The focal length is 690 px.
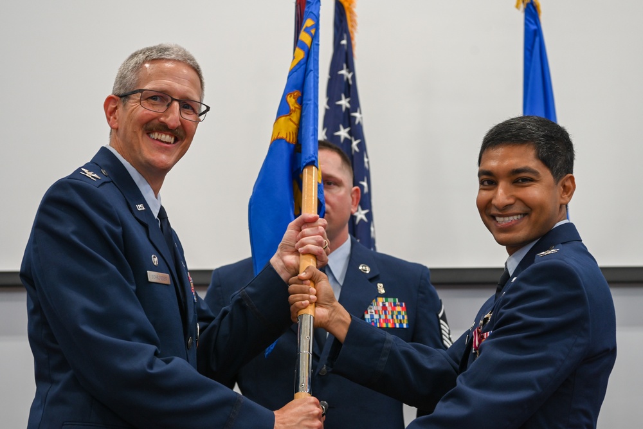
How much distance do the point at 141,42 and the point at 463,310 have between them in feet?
8.89

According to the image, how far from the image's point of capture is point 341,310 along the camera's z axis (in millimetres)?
2541

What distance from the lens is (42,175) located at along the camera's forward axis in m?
4.39

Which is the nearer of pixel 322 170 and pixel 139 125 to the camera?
pixel 139 125

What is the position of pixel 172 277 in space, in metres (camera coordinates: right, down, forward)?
(-0.49, 0.20, 2.26)

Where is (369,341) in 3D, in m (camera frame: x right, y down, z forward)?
(0.17, 0.45, 2.49)

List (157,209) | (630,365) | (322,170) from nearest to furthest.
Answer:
1. (157,209)
2. (322,170)
3. (630,365)

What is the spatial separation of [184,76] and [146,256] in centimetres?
68

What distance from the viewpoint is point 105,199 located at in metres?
2.08

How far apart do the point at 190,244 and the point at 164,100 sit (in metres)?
2.11

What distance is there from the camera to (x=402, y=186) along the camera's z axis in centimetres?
449

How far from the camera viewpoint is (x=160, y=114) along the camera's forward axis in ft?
7.78

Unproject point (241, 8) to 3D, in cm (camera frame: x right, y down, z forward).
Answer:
(-53, -137, 459)

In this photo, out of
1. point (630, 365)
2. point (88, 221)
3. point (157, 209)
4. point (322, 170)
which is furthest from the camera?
point (630, 365)

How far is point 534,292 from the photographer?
83.0 inches

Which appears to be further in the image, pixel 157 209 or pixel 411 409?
pixel 411 409

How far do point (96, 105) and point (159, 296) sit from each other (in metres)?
2.69

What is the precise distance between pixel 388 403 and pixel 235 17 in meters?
2.82

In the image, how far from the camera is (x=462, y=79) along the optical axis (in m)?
4.56

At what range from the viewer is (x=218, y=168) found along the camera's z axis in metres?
4.46

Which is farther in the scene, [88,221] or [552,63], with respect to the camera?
[552,63]

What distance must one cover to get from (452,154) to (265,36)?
4.76 feet

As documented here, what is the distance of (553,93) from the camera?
4.29m
